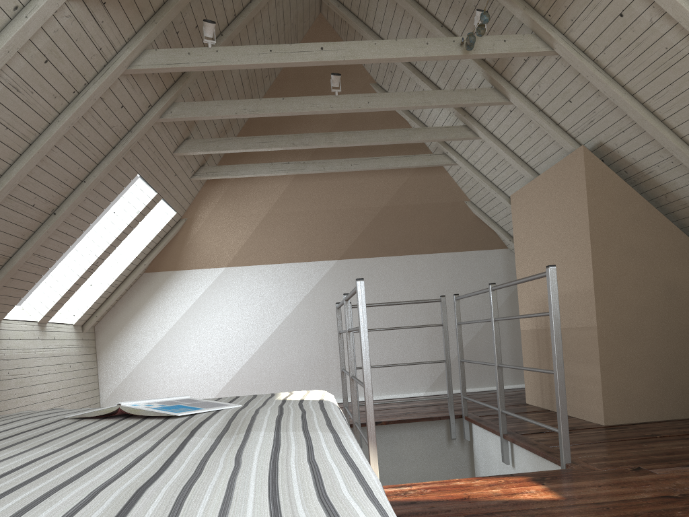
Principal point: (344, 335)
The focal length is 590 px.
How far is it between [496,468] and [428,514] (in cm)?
174

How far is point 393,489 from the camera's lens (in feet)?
7.39

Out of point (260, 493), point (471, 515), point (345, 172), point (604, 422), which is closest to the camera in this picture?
point (260, 493)

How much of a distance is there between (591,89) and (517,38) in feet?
1.51

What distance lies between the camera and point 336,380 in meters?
5.37

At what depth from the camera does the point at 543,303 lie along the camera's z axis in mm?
3931

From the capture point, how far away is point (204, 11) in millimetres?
2942

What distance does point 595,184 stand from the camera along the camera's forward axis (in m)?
3.25

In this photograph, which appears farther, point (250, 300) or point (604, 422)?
point (250, 300)

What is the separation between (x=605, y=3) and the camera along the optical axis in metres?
2.44

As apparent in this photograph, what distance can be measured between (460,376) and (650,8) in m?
2.32

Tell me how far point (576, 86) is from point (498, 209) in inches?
76.0

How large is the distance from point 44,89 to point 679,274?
326 cm

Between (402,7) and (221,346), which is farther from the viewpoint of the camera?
(221,346)

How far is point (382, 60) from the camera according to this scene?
2781 mm

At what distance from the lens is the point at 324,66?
4402mm

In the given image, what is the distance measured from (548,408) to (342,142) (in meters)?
2.26

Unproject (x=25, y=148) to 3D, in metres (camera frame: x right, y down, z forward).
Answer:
(-1.39, -0.81, 2.57)

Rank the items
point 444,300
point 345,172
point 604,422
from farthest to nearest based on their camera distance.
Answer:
point 345,172 → point 444,300 → point 604,422

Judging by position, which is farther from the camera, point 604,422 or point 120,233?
point 120,233

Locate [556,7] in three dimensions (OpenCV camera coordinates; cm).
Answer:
(95, -146, 264)

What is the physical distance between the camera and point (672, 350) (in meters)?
3.27

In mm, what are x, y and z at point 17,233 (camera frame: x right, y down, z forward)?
(-1675, -520, 3034)
